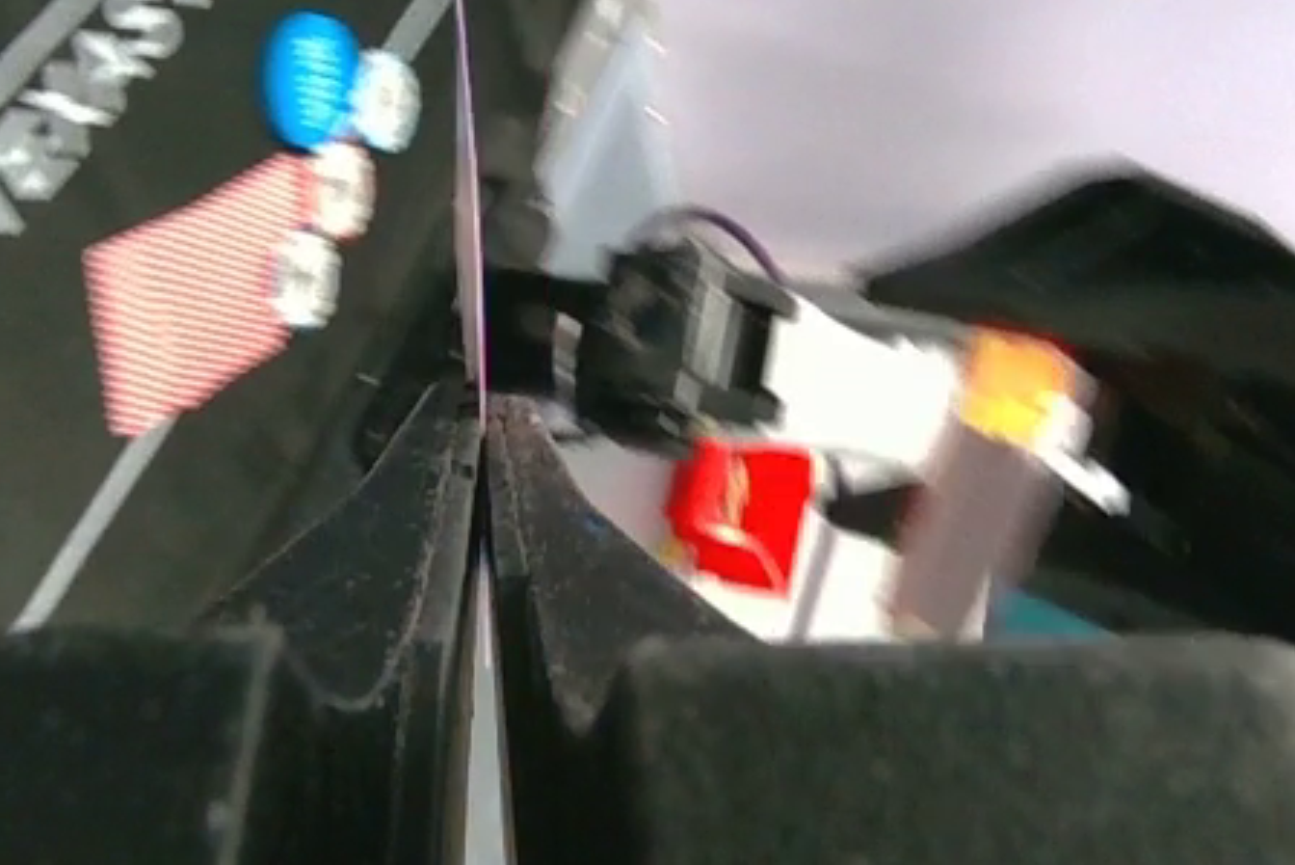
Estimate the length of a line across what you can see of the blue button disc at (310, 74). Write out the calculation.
Physical size ≈ 5.0 cm
Opposite edges: (310, 13), (310, 148)
Size in the image = 148 − 13 = 135 px
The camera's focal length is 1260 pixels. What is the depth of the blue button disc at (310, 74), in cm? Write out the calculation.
Depth = focal length × physical size / size in the image = 1260 × 5.0 / 135 = 46.7 cm
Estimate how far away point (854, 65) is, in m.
0.78
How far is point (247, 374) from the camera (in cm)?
45.3
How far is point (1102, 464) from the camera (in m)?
0.35
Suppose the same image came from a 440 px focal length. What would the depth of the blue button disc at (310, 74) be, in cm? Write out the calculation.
Depth = focal length × physical size / size in the image = 440 × 5.0 / 135 = 16.3 cm
